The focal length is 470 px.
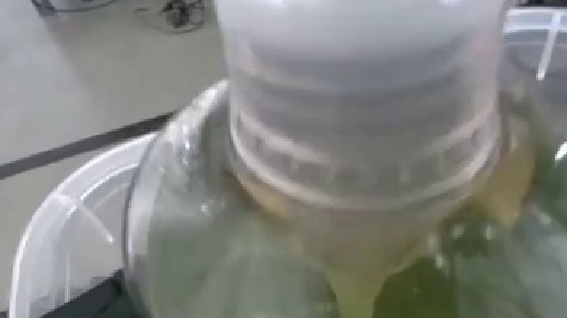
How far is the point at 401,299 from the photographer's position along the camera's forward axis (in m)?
0.06

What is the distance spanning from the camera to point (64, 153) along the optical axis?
1.69 m

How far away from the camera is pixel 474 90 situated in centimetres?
6.5

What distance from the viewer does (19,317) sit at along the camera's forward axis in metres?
0.11

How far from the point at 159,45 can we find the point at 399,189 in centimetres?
209.9

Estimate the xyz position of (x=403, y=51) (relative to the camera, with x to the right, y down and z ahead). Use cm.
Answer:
(1.5, -1.4, 6.0)

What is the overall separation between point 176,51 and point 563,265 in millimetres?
2036

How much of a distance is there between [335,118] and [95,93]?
1.98 m

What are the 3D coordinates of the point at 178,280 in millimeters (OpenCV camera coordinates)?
(-15, 17, 67)

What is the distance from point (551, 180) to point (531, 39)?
101 millimetres

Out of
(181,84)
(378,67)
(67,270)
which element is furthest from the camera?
(181,84)

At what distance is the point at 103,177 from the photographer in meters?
0.13

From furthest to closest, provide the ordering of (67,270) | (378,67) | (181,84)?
(181,84)
(67,270)
(378,67)

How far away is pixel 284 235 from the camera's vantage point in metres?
0.07

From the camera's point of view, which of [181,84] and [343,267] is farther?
[181,84]

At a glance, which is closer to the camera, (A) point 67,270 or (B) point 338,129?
(B) point 338,129

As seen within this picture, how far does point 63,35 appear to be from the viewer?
7.265 ft

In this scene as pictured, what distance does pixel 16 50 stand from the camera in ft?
7.18

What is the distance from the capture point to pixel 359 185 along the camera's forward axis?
65 millimetres

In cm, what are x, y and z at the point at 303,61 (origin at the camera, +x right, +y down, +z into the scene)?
(0.3, -1.3, 6.2)

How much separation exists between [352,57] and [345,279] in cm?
3.0

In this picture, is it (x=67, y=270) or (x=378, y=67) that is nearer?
(x=378, y=67)
